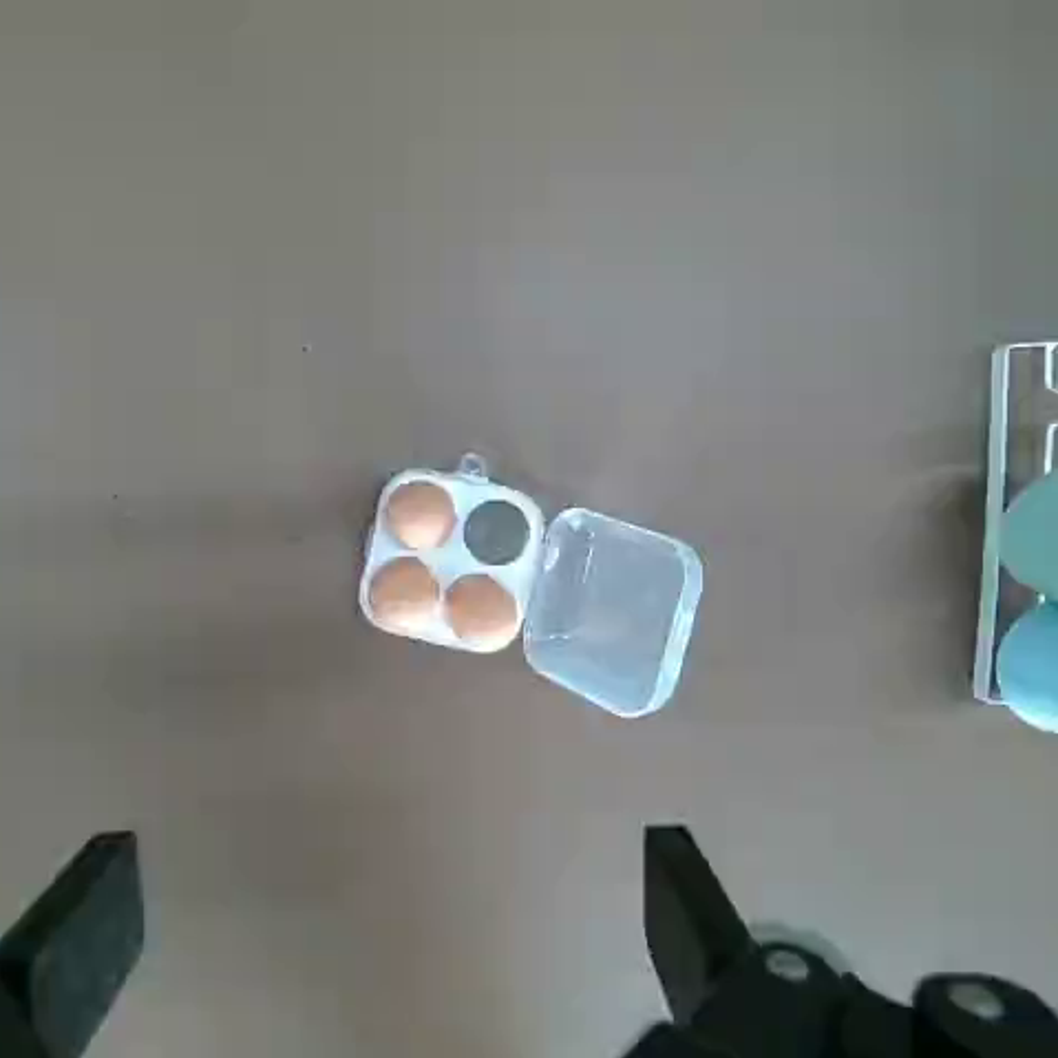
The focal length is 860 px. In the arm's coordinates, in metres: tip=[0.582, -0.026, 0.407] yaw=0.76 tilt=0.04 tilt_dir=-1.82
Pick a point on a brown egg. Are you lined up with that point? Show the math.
Brown egg: pixel (422, 517)
Where the gripper would land: (457, 539)
Error right in the picture ≈ -0.019 m
Error up in the picture ≈ 0.015 m
Picture right, in the arm's axes = (cos(yaw), sin(yaw)) = (cos(0.76), sin(0.76)) = (0.725, 0.689)
Picture up, in the arm's axes = (-sin(yaw), cos(yaw)) = (-0.689, 0.725)
Move = error right × picture right + error up × picture up = -0.019 × (0.725, 0.689) + 0.015 × (-0.689, 0.725) = (-0.024, -0.002) m
New position = tip + move = (0.582, -0.026) + (-0.024, -0.002) = (0.558, -0.028) m
Distance to move = √((-0.024)² + (-0.002)²) = 0.024 m
Lined up (within 0.02 m)? 0.024 ≥ 0.02, so no
